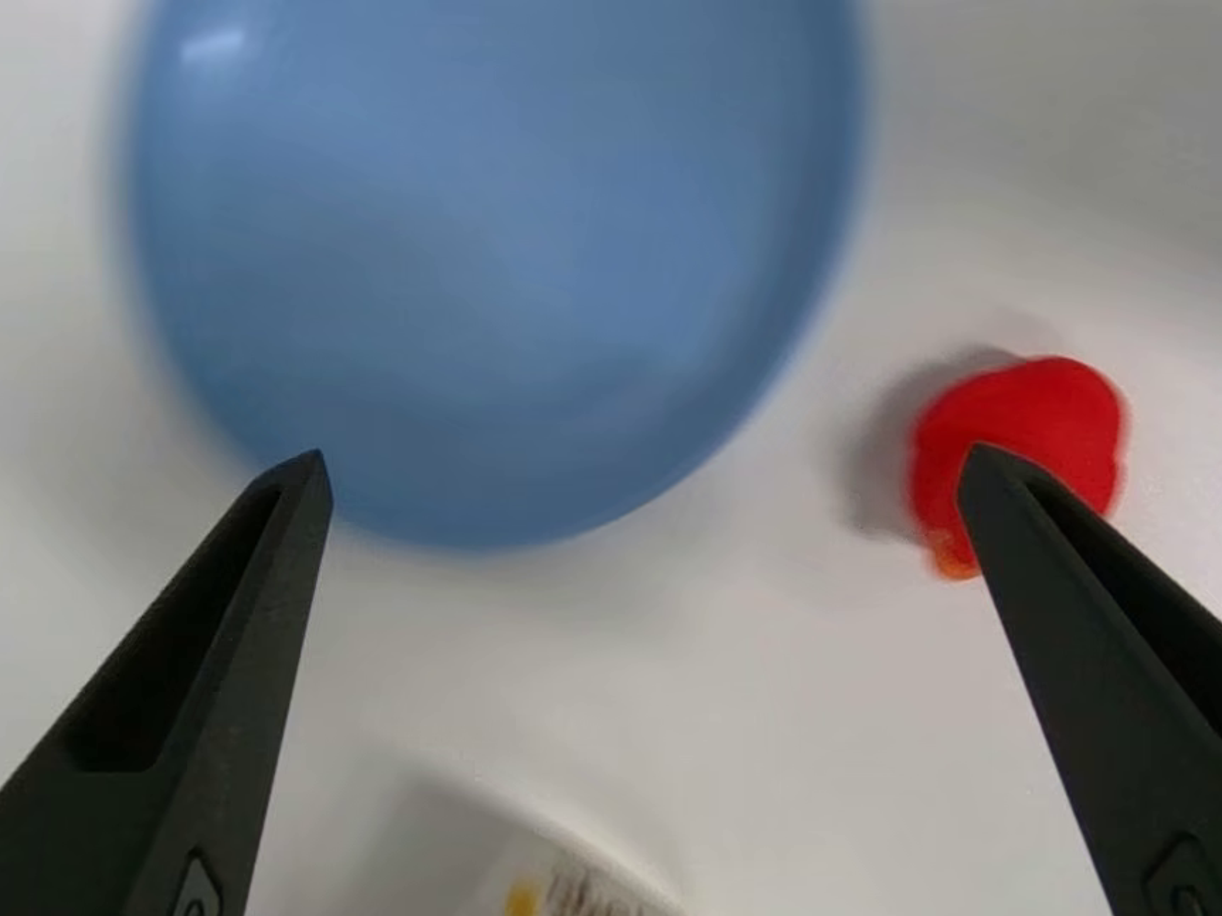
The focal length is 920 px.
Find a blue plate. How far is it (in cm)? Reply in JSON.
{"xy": [488, 203], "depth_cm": 25.0}
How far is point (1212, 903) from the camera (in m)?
0.075
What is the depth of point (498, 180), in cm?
24.9
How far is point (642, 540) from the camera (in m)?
0.247
